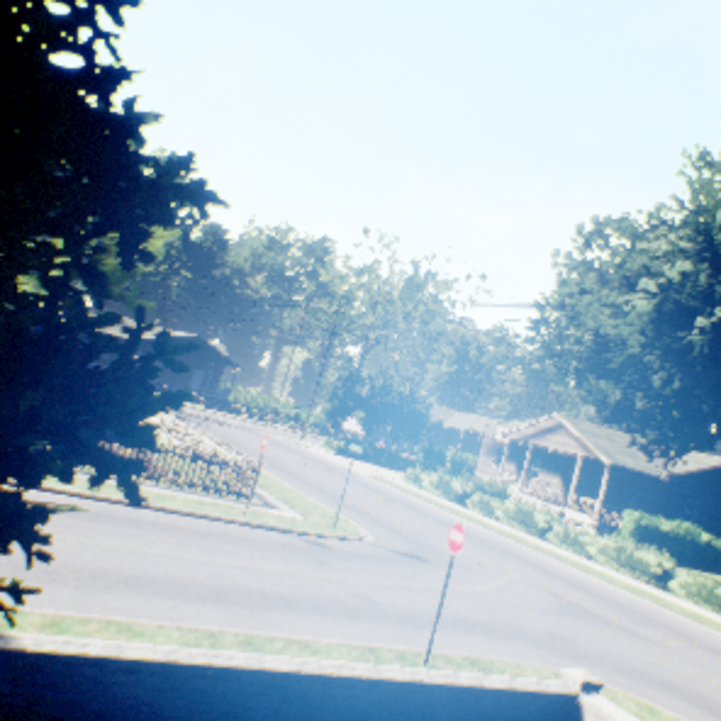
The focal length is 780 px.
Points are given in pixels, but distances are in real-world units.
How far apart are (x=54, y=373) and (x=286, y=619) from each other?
374 inches

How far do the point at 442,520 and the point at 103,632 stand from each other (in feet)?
81.5

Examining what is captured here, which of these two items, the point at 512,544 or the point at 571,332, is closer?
the point at 512,544

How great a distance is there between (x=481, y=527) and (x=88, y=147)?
30.8 m

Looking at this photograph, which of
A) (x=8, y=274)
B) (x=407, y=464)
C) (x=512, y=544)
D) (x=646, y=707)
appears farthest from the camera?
(x=407, y=464)

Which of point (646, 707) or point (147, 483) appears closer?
point (646, 707)

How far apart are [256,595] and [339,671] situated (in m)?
5.71

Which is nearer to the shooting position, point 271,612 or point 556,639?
point 271,612

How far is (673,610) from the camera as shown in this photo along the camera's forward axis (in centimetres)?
2495

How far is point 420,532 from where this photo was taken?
2865 cm

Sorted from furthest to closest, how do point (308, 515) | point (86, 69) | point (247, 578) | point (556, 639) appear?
1. point (308, 515)
2. point (556, 639)
3. point (247, 578)
4. point (86, 69)

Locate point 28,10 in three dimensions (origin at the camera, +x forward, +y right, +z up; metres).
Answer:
(6.77, -2.77, 2.95)

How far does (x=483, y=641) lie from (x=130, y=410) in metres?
11.5

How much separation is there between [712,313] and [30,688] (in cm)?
2502

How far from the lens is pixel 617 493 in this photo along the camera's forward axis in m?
50.1

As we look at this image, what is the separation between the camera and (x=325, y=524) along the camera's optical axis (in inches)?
951

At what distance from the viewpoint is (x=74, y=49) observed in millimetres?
5503

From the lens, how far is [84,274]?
8128 mm

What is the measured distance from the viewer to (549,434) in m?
50.0

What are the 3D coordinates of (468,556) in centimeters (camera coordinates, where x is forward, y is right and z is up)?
(2575, 368, -648)

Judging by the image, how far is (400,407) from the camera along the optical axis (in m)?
61.3

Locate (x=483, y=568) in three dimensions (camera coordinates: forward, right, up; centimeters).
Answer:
(2407, 389, -644)

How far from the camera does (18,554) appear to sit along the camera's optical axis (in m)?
13.7
